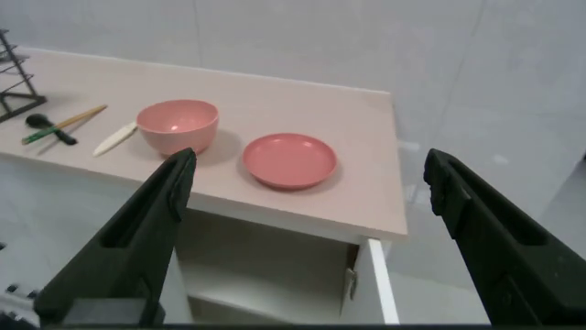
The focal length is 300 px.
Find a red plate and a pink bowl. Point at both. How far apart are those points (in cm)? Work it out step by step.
Red plate: at (289, 160), depth ≈ 54.7 cm
Pink bowl: at (176, 123), depth ≈ 59.4 cm
Offset in the image plane ≈ 23.8 cm
Depth offset = 59.4 - 54.7 = 4.7 cm
Straight-line distance = sqrt(offset in the image plane^2 + depth offset^2) = sqrt(23.8^2 + 4.7^2) = 24.3 cm
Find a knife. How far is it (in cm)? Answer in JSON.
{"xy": [124, 132], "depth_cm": 60.2}
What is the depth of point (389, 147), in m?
0.59
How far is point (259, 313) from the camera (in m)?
0.67
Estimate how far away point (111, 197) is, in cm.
54.5
